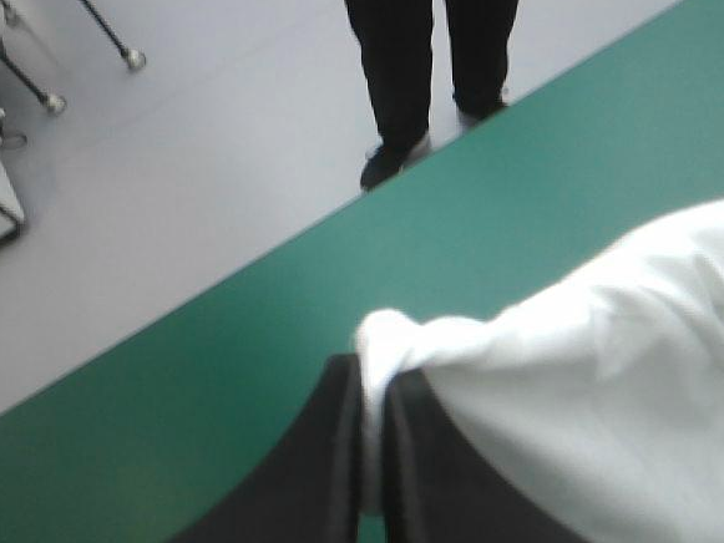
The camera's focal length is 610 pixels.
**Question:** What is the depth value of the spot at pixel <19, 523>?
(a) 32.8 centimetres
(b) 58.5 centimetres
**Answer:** (b)

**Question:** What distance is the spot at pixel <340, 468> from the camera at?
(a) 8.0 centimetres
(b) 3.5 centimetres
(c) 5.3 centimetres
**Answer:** (a)

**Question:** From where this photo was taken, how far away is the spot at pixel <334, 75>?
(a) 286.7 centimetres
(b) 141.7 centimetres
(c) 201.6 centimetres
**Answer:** (c)

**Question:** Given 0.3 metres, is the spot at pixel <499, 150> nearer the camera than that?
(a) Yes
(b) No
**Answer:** (b)

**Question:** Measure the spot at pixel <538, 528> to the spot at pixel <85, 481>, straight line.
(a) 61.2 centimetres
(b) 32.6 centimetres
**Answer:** (a)

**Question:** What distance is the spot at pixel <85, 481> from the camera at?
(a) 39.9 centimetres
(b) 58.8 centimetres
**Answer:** (b)

